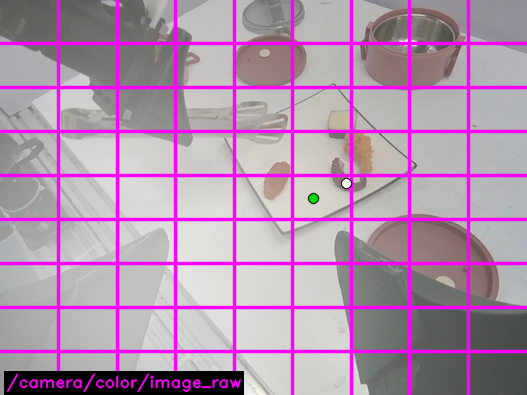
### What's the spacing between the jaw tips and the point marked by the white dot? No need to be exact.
Right now, the point marked by the white dot is 0.32 metres from the gripper tips.

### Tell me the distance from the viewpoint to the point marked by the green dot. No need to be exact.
The range from the camera to the point marked by the green dot is 0.45 metres.

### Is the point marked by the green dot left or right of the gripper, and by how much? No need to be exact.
The left-right offset of the point marked by the green dot with respect to the end effector is 0.07 metres right.

